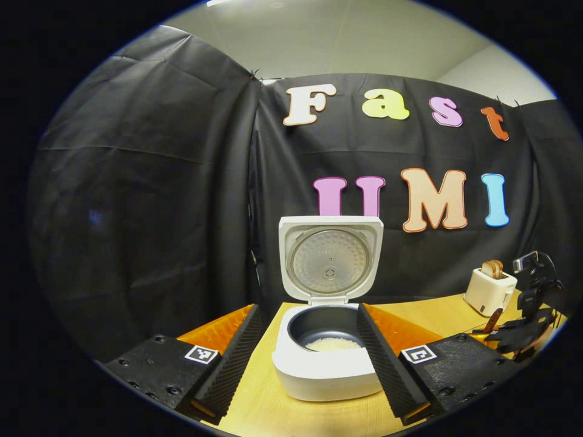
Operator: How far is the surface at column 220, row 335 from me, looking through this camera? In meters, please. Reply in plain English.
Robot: Relative to the camera, the surface at column 220, row 335 sits at a depth of 0.094 m.
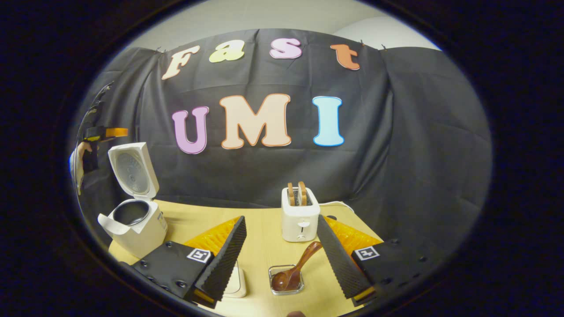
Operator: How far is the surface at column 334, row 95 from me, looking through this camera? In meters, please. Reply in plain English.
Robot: Relative to the camera, the surface at column 334, row 95 sits at a depth of 0.709 m.
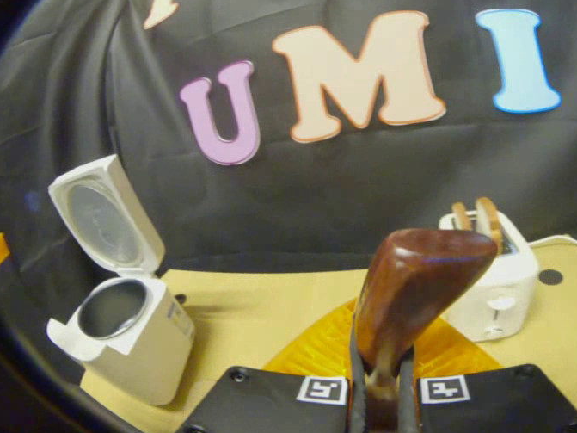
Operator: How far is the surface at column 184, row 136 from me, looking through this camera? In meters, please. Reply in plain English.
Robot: Relative to the camera, the surface at column 184, row 136 sits at a depth of 0.787 m.
